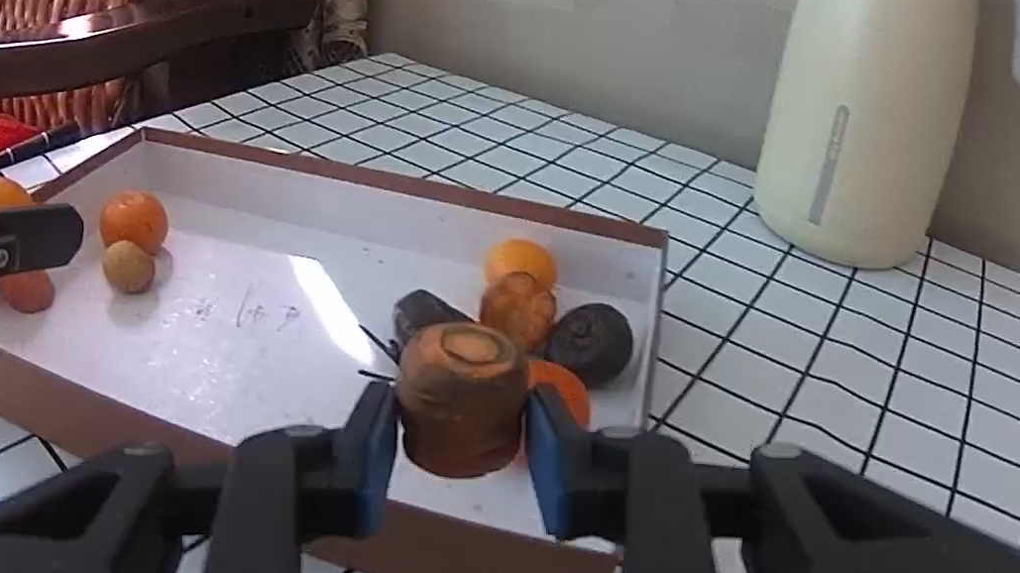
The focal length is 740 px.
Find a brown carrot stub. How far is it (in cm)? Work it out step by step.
Location: (462, 396)
Opposite edges: (450, 478), (472, 322)
Apparent size = sqrt((472 - 450)^2 + (478 - 322)^2) = 158 px
Physical size ≈ 3.1 cm
Distance = focal length * physical size / apparent size = 740 * 3.1 / 158 = 14.5 cm
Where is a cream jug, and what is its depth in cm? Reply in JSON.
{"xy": [868, 68], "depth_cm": 39.0}
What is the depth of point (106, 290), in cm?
36.5
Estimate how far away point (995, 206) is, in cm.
46.8
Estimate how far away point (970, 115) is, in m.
0.464
